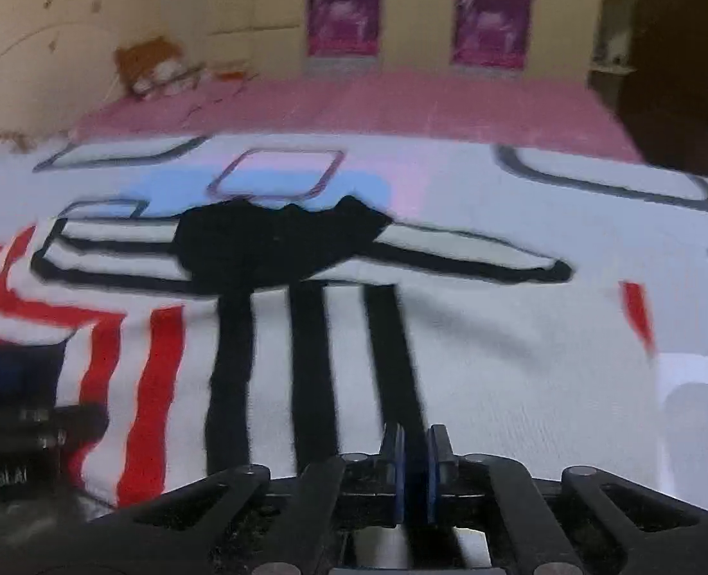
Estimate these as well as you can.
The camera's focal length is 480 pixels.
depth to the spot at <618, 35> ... 2.27 meters.
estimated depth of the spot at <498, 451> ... 0.18 meters.
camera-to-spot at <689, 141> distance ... 2.56 meters.
